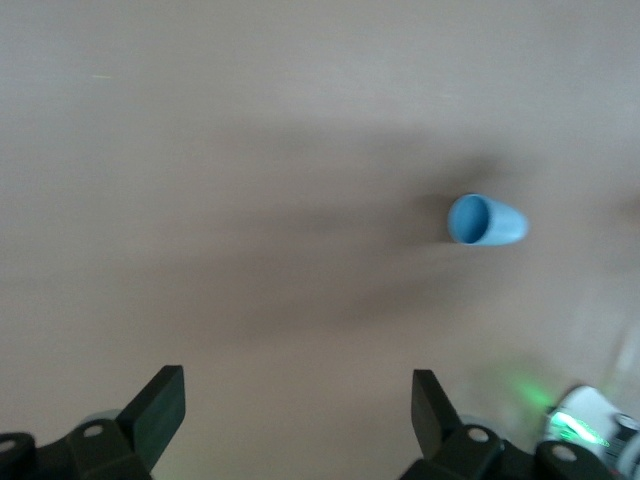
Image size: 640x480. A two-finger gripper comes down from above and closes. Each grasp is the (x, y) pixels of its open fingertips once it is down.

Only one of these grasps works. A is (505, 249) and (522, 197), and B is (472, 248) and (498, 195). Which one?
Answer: B

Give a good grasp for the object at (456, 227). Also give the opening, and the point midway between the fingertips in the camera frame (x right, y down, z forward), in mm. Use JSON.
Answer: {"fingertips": [[488, 248], [504, 196]], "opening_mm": 85, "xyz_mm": [272, -34, 608]}

